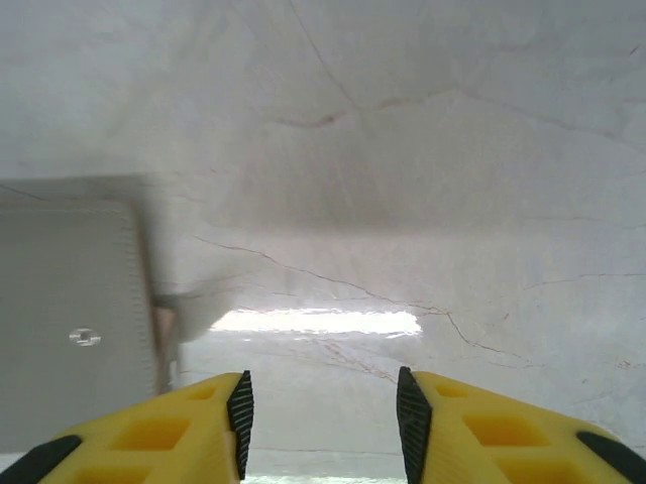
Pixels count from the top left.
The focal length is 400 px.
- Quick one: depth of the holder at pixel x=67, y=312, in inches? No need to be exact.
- Roughly 6 inches from the viewpoint.
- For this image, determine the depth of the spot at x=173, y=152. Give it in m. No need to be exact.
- The spot at x=173, y=152 sits about 0.15 metres away.
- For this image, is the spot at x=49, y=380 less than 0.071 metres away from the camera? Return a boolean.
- false
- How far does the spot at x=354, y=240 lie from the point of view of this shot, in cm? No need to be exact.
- About 15 centimetres from the camera.
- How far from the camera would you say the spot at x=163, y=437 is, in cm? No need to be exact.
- The camera is 7 centimetres from the spot at x=163, y=437.
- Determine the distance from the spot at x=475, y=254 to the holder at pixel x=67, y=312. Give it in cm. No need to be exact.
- My estimate is 16 centimetres.
